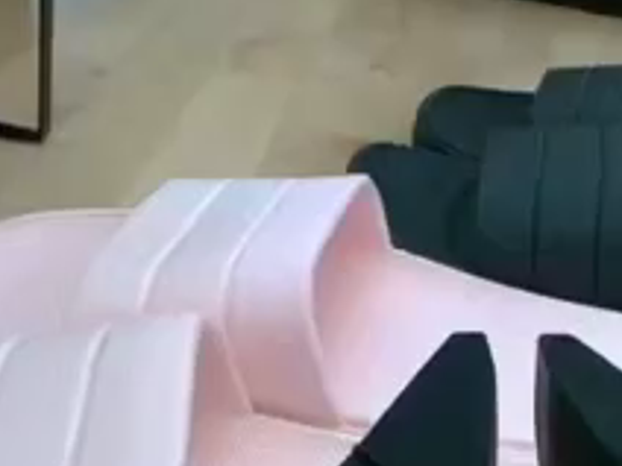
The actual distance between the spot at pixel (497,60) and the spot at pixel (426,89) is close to 8.0 centimetres.
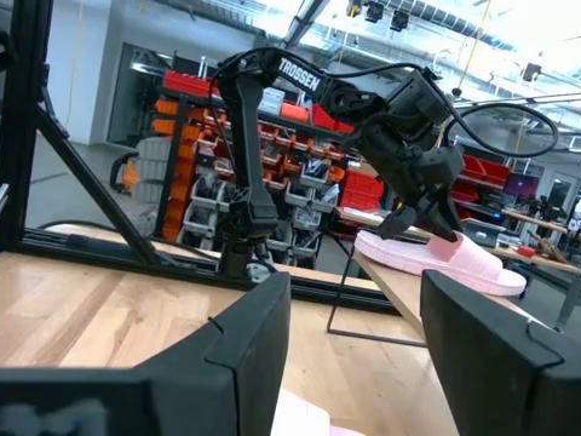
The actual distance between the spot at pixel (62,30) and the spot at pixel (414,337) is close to 524.0 centimetres.
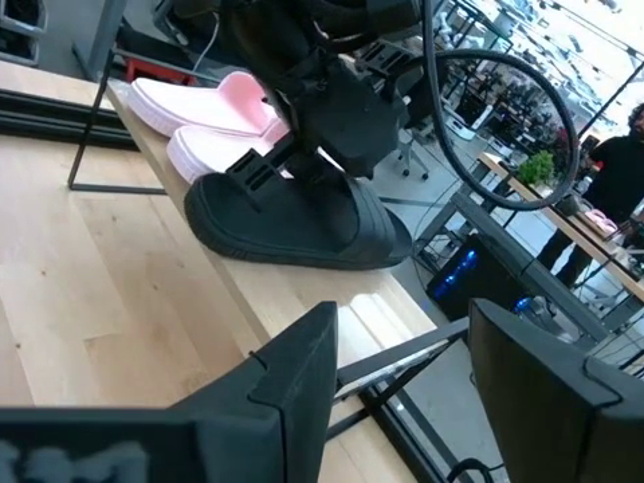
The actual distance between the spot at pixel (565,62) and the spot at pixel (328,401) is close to 464.3 centimetres.
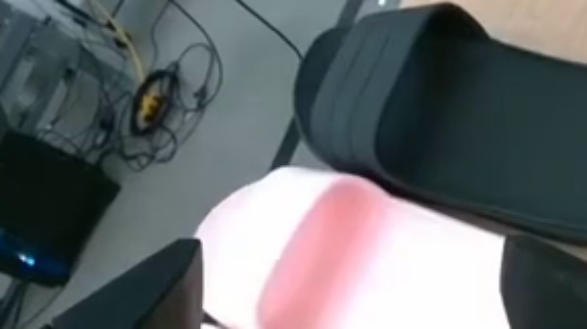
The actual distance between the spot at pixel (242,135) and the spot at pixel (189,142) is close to 26.3 centimetres.
